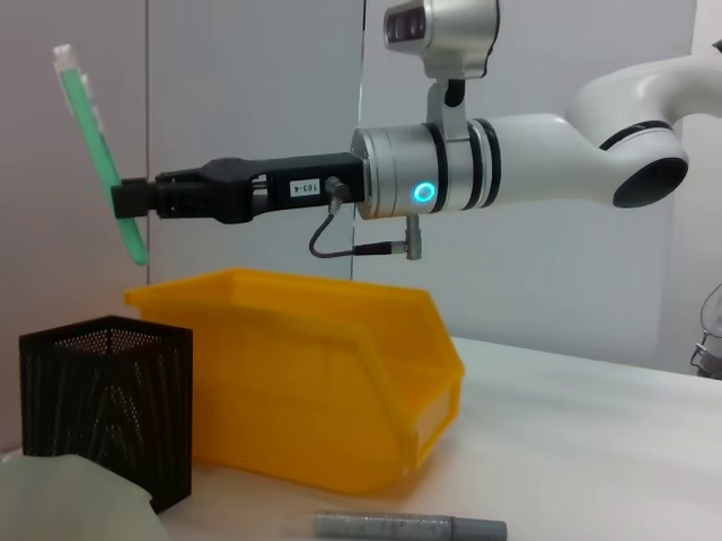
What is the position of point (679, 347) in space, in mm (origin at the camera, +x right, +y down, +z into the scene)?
(1048, 237, 2230)

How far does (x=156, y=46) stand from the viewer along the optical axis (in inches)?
23.21

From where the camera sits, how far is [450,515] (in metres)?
0.439

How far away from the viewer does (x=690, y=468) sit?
52.9cm

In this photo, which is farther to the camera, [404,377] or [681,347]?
[681,347]

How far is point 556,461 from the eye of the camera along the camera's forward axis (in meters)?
0.529

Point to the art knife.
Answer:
(97, 145)

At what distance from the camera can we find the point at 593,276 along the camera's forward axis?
845mm

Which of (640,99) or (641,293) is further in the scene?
(641,293)

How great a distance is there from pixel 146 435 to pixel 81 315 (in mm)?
179

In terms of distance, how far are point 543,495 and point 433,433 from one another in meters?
0.084

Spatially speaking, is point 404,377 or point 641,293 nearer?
point 404,377

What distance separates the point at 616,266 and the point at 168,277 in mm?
527

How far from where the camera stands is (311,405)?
0.450 m

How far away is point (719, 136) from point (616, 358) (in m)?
1.601

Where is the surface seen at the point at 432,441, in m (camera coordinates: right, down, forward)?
(0.055, 0.116, 0.475)

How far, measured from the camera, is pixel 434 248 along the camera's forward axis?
915 mm

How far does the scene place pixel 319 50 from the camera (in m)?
0.827
